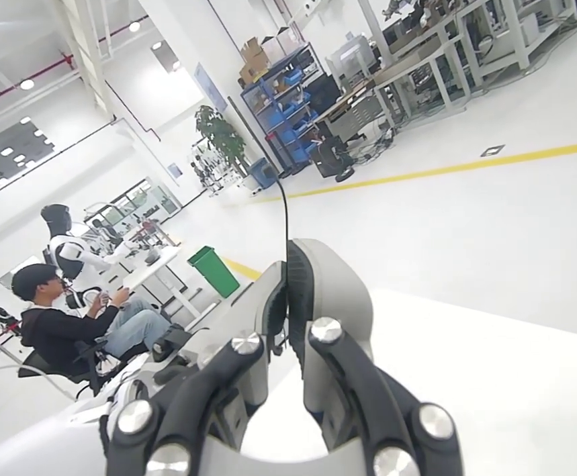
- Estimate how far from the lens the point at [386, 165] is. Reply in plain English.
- Somewhere near 3.17 m.
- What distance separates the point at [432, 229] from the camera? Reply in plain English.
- Estimated at 1.84 m.
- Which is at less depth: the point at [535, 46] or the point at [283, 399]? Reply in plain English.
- The point at [283, 399] is nearer the lens.
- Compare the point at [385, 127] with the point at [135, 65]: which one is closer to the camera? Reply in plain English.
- The point at [385, 127], it seems.
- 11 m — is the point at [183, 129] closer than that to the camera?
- Yes.
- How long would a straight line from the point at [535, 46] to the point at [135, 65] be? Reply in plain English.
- 6.38 m
